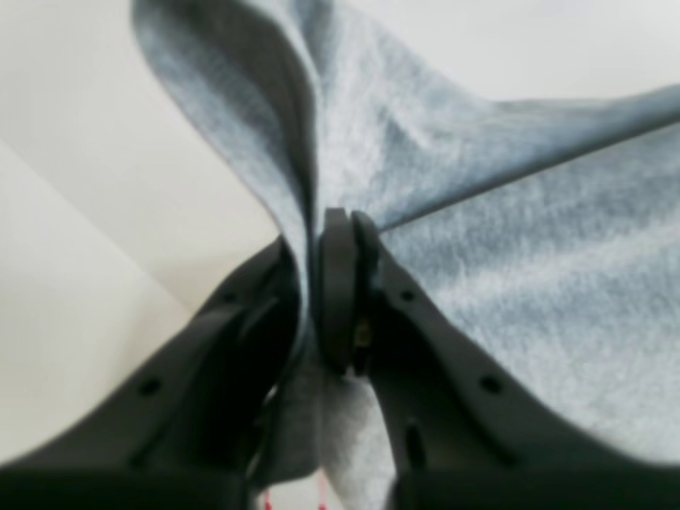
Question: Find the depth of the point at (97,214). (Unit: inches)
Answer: 26.7 inches

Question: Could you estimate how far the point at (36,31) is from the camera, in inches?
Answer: 18.3 inches

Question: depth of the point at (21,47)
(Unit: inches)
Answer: 18.7 inches

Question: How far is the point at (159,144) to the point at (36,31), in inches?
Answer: 7.7 inches

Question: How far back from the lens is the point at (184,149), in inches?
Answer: 23.8 inches

